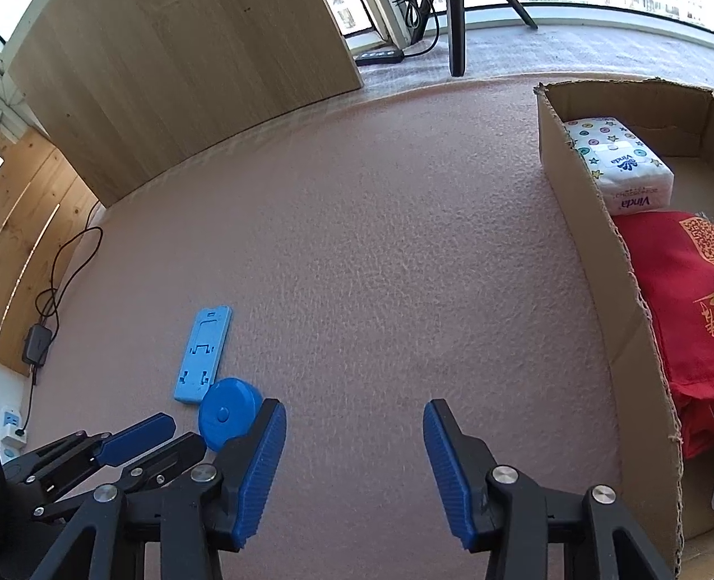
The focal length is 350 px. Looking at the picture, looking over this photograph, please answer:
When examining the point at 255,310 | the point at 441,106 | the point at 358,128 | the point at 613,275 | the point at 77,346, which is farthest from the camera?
the point at 77,346

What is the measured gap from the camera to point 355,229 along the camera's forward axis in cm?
24.3

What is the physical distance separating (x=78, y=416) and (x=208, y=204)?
291 mm

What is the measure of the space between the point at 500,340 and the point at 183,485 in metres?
0.15

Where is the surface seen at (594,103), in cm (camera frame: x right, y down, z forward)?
(15.0, -12.3, 15.9)

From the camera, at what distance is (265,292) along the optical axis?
0.808ft

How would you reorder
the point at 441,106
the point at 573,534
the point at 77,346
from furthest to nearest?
the point at 77,346, the point at 441,106, the point at 573,534

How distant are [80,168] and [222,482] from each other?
0.70 metres

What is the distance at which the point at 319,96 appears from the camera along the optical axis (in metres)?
0.37

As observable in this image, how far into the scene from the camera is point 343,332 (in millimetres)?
204

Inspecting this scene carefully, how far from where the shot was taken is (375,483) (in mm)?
153

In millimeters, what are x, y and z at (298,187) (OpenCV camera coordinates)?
(-51, -92, 296)

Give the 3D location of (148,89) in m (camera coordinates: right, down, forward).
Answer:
(-0.290, -0.293, 0.364)

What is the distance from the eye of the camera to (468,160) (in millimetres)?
237

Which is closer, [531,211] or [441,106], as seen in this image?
[531,211]

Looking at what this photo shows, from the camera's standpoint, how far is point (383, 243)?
0.23 meters

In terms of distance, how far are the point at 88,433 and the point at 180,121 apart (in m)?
0.42

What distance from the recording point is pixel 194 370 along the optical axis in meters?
0.23

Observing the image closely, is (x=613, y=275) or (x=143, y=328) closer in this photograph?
(x=613, y=275)

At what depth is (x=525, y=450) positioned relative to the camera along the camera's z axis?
0.14m

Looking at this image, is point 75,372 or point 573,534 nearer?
point 573,534

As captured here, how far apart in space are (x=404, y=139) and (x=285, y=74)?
0.20 m

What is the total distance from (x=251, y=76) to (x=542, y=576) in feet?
1.57
